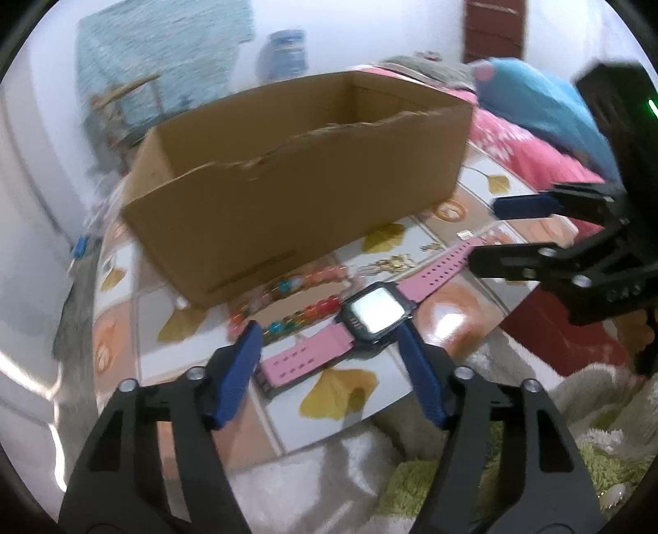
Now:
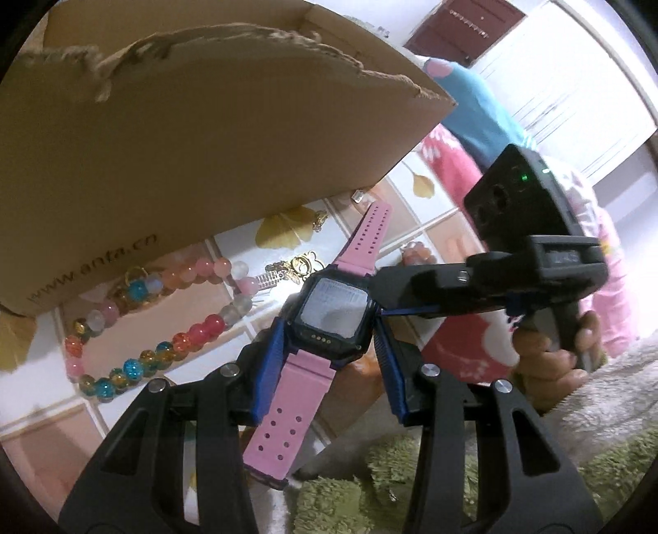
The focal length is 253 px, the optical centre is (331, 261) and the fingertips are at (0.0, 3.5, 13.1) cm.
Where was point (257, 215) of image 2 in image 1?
[360, 234]
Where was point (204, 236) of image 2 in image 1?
[325, 252]
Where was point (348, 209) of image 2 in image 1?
[431, 218]
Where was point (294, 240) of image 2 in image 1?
[388, 246]
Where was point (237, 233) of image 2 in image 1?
[348, 247]
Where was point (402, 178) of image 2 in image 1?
[477, 182]
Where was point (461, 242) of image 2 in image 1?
[546, 224]
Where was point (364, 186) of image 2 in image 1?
[442, 199]
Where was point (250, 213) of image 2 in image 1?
[354, 234]
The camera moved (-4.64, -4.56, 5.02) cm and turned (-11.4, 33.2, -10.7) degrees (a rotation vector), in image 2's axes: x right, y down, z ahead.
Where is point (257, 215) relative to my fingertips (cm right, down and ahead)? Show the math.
In image 1: (360, 234)
Lens distortion: small
Without the rotation = (360, 234) rotated by (11.4, -33.2, 10.7) degrees = (213, 166)
Disparity in y = 166 − 215 = -49 px
Pixels from centre = 166 − 261 = -95 px
Depth = (focal length × move down − pixels from centre × move ahead) / disparity = (253 × (-4.56) − (-95) × 5.02) / (-49) = (-1153.68 − (-476.9)) / (-49) = -676.78 / (-49) = 13.8 cm
Right of the camera ≈ -4.2 cm
Down from the camera ≈ -2.6 cm
Offset = (right, down, depth) − fingertips = (-4.2, -2.6, 13.8) − (0.0, 3.5, 13.1) = (-4.2, -6.1, 0.7) cm
Would closing now pinch that exact spot? no
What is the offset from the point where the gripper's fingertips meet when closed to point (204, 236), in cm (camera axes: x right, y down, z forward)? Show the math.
In image 1: (325, 252)
Lens distortion: small
Without the rotation = (325, 252) rotated by (11.4, -33.2, 10.7) degrees = (162, 174)
Disparity in y = 174 − 236 = -62 px
Pixels from centre = 174 − 261 = -87 px
Depth = (focal length × move down − pixels from centre × move ahead) / disparity = (253 × (-4.56) − (-87) × 5.02) / (-62) = (-1153.68 − (-436.74)) / (-62) = -716.94 / (-62) = 11.6 cm
Right of the camera ≈ -6.5 cm
Down from the camera ≈ -1.2 cm
Offset = (right, down, depth) − fingertips = (-6.5, -1.2, 11.6) − (0.0, 3.5, 13.1) = (-6.5, -4.7, -1.5) cm
Would closing now pinch that exact spot? no
